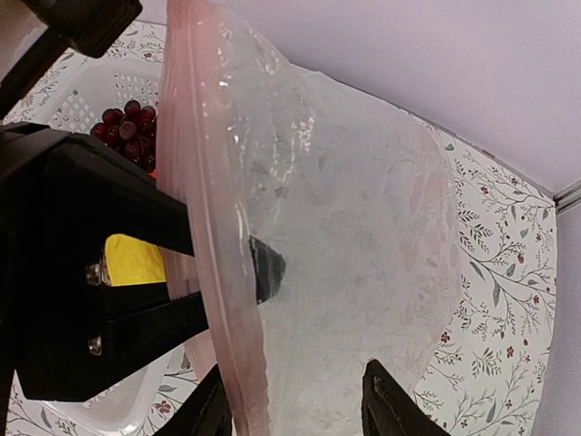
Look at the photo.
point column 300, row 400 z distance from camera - 0.290 metres.
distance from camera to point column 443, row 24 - 0.328 metres.
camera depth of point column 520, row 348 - 0.343 metres.
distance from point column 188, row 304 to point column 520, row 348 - 0.480 metres.
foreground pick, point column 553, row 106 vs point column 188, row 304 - Point column 188, row 304.
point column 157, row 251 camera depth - 0.286 metres.
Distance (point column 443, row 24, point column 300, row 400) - 0.497 metres.
